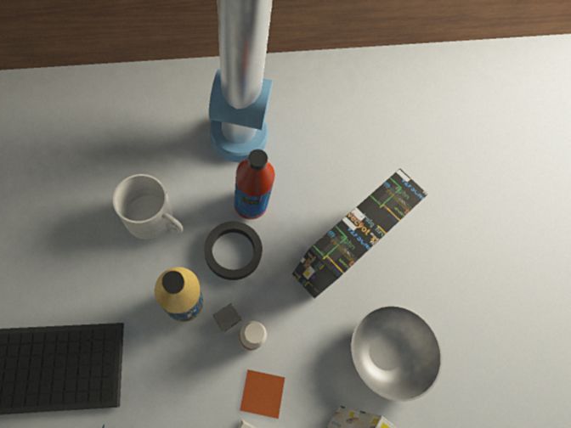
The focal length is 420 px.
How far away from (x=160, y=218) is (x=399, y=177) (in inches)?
15.64

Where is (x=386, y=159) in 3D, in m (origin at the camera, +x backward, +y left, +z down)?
(-0.891, -0.205, -0.113)

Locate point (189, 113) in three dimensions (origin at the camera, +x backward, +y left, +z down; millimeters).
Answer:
(-868, 200, -209)

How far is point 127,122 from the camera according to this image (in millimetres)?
841

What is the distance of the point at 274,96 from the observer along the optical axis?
91.1 cm

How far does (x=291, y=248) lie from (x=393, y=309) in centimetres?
20.7

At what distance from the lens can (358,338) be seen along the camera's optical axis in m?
0.734

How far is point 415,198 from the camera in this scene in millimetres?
676

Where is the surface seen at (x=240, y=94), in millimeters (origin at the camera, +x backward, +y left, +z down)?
(-666, 71, -188)

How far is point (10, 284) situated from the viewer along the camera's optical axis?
27.53 inches

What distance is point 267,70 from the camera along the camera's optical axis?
932 millimetres

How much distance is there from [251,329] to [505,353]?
0.463m

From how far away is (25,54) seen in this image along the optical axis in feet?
2.689

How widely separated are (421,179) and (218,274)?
454mm

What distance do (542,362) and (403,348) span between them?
250 mm

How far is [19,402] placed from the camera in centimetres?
62.5

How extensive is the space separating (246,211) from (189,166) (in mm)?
160

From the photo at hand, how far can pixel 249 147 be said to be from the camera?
0.819 m
